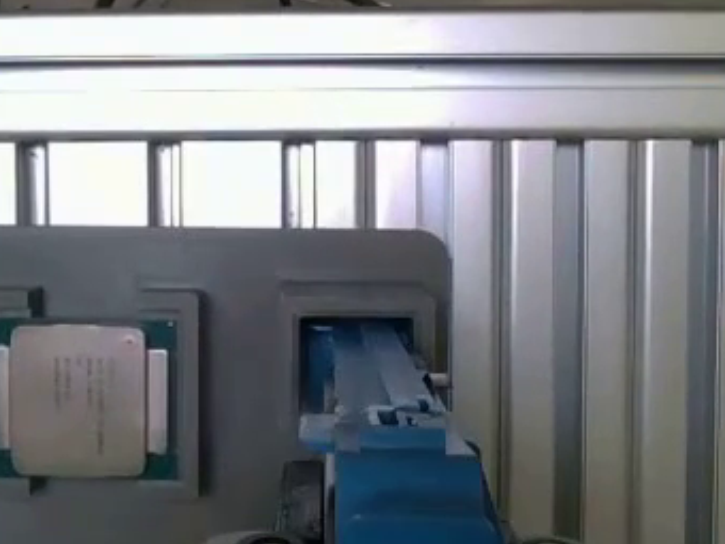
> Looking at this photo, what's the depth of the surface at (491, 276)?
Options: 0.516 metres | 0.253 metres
0.253 metres
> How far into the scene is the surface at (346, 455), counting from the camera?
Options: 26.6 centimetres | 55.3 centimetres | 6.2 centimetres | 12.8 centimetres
12.8 centimetres
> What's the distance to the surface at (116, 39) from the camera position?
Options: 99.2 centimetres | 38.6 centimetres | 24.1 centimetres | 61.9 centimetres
24.1 centimetres
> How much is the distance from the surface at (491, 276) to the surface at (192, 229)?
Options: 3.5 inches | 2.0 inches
3.5 inches
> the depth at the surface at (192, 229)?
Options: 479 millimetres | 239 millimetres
239 millimetres
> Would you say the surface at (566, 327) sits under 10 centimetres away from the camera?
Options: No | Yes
No
